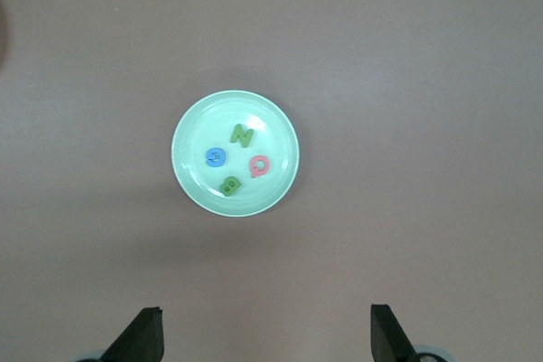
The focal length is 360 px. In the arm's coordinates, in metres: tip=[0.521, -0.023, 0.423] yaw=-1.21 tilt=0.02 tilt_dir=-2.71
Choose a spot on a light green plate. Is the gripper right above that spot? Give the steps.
Light green plate: pixel (236, 154)
Where the gripper would land: (280, 184)
Gap right in the picture ≈ -0.071 m
Gap up in the picture ≈ 0.048 m
Picture right, in the arm's axes = (cos(yaw), sin(yaw)) = (cos(-1.21), sin(-1.21)) = (0.353, -0.936)
Picture up, in the arm's axes = (-sin(yaw), cos(yaw)) = (0.936, 0.353)
Move = gap right × picture right + gap up × picture up = -0.071 × (0.353, -0.936) + 0.048 × (0.936, 0.353) = (0.020, 0.083) m
Target = tip + move = (0.521, -0.023) + (0.020, 0.083) = (0.541, 0.060) m
Distance to move = √(0.020² + 0.083²) = 0.085 m
Lined up (within 0.02 m)? 0.085 ≥ 0.02, so no
